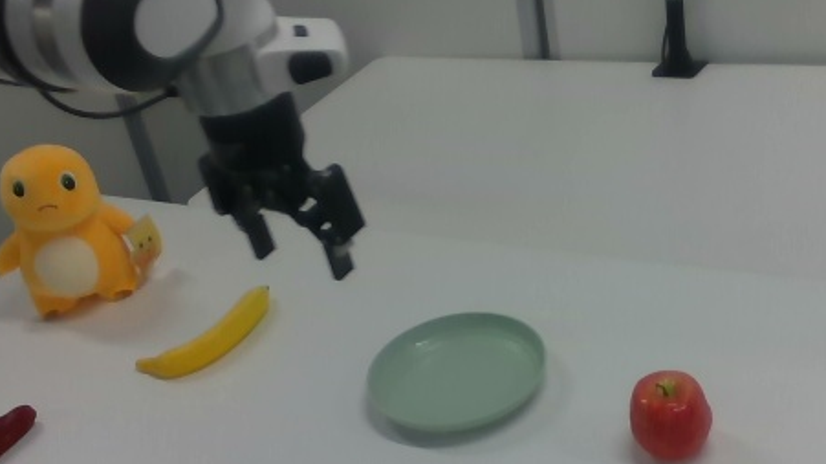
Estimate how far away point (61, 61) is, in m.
0.716
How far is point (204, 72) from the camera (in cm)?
80.1
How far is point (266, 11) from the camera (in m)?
0.813
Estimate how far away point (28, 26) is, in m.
0.716
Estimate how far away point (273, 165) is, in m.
0.858
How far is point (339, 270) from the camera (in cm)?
91.9
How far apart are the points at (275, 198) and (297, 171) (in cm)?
3.0
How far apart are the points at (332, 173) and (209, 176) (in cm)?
13.1
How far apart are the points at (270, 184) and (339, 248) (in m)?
0.076
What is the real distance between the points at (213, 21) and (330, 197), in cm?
17.0
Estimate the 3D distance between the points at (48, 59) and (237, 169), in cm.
17.7
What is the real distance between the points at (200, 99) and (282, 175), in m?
0.091
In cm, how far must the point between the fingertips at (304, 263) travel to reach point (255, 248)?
4.7
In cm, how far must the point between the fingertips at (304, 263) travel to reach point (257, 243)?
4.8
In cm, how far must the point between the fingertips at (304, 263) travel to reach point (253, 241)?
5.0
